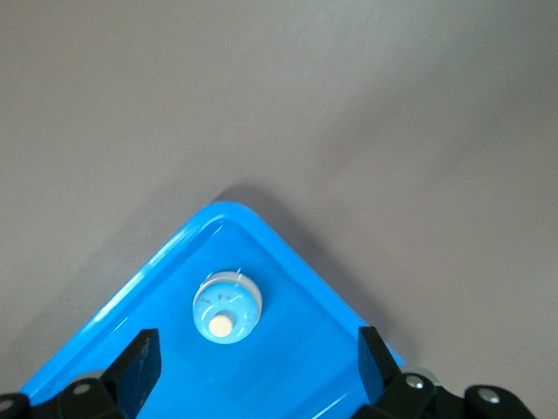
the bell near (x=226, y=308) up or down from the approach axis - down
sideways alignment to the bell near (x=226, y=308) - 3 cm to the left
